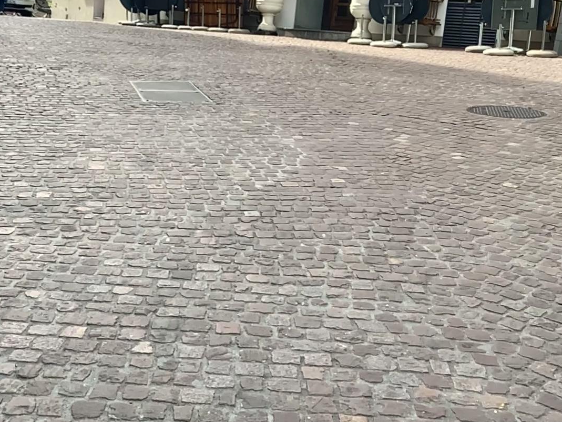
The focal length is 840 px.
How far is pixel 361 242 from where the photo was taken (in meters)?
4.37

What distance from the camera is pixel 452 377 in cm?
293

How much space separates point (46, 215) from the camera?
439 cm

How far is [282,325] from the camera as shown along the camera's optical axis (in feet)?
10.7

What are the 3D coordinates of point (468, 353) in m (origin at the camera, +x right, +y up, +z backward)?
(0.69, -0.52, -3.12)

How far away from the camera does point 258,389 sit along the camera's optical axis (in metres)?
2.74

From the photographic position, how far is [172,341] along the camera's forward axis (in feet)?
9.97

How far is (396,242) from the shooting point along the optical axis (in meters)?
4.40

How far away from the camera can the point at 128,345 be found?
9.78 ft

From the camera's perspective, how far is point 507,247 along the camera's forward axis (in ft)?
14.4
